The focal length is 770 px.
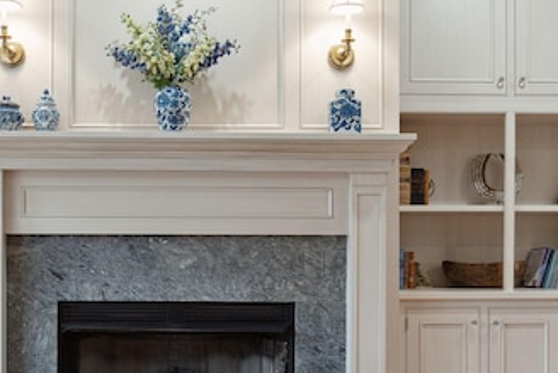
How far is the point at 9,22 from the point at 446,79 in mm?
2136

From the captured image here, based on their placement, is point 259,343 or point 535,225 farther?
point 535,225

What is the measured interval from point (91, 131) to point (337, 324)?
1.44 metres

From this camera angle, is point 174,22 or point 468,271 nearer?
point 174,22

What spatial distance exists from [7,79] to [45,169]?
0.46 m

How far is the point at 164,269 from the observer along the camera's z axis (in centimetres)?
354

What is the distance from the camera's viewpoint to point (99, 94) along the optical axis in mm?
3536

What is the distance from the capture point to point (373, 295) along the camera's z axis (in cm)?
360

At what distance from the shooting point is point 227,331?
355 centimetres

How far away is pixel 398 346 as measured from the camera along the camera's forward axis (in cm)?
368

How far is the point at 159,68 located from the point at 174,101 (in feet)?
0.54

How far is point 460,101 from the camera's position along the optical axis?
4032 millimetres

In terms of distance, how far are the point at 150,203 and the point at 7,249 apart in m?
0.70

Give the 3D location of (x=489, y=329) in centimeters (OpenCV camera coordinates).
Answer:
(102, 70, 385)

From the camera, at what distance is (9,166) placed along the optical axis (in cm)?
338

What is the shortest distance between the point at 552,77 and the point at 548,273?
1004 millimetres

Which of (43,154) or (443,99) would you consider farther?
(443,99)

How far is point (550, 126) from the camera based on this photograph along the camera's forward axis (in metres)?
4.45

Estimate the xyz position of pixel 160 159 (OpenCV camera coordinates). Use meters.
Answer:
(-0.53, -0.12, 3.45)

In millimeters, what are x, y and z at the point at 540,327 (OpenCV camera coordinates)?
(1271, 697, 3892)

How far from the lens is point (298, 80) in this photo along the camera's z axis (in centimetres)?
366
